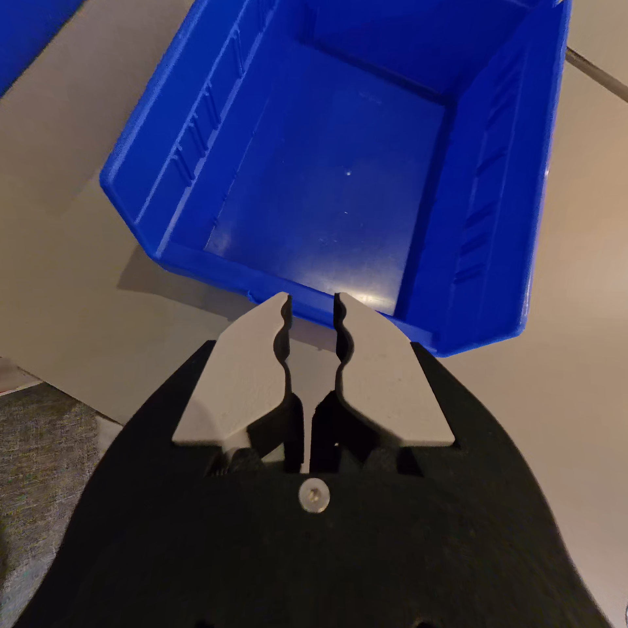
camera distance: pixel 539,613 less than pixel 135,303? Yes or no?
yes
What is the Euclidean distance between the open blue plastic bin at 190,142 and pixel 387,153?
about 18.4 cm
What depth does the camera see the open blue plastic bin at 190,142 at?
about 16.1 cm
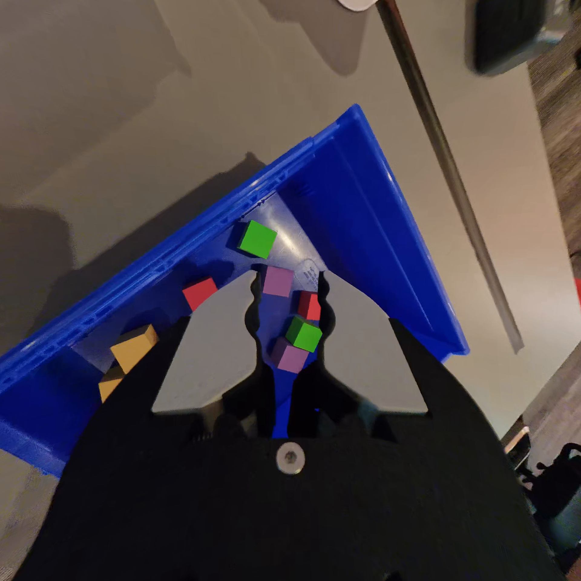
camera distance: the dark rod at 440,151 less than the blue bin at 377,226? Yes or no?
no
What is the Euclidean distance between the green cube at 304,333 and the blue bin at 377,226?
about 11.7 cm
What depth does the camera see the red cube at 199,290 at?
about 19.6 cm
